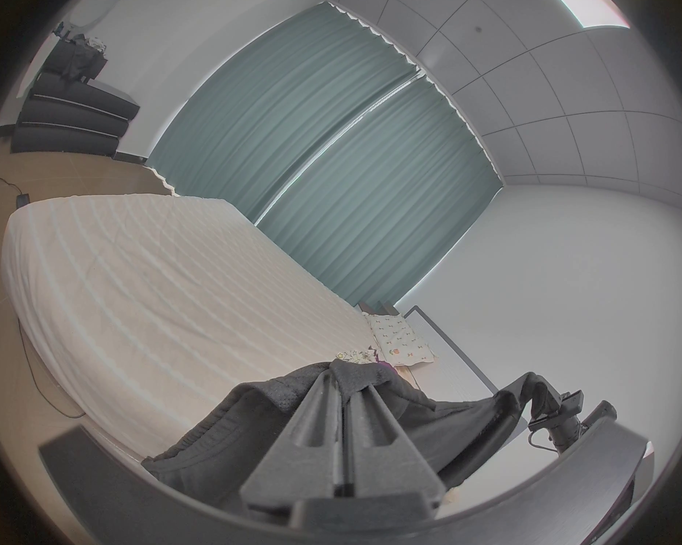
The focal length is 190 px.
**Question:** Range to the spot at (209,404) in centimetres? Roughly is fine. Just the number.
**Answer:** 29

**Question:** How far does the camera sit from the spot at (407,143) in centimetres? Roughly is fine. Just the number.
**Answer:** 169

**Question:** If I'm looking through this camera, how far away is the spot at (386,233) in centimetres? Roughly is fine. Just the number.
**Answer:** 197

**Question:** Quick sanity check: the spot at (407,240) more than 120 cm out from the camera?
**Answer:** Yep

